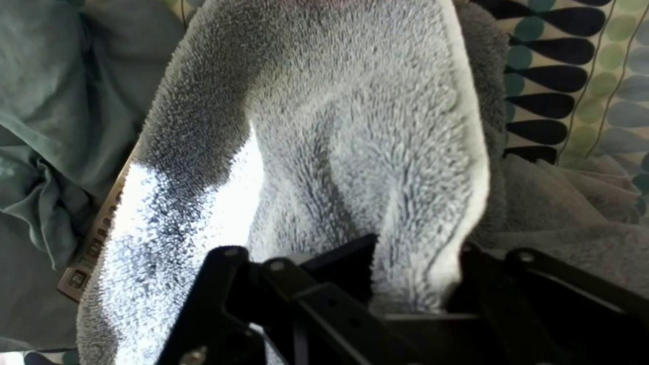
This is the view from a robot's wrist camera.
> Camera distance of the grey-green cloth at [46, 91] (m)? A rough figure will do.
0.22 metres
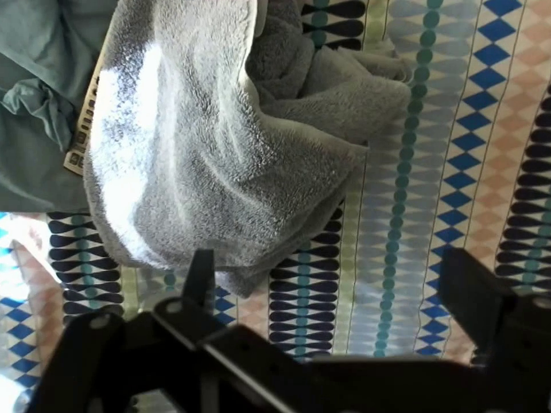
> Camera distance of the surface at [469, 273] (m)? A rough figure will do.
0.14 metres
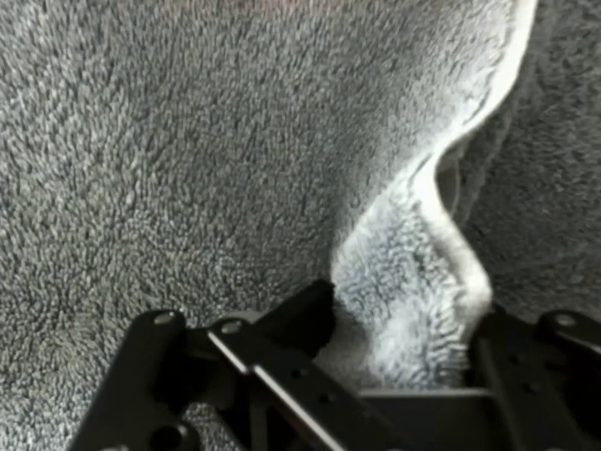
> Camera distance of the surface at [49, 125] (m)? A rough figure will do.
0.18 metres
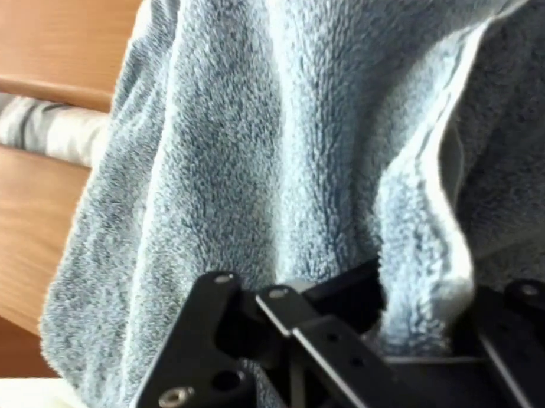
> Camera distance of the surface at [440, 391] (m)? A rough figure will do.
0.07 metres
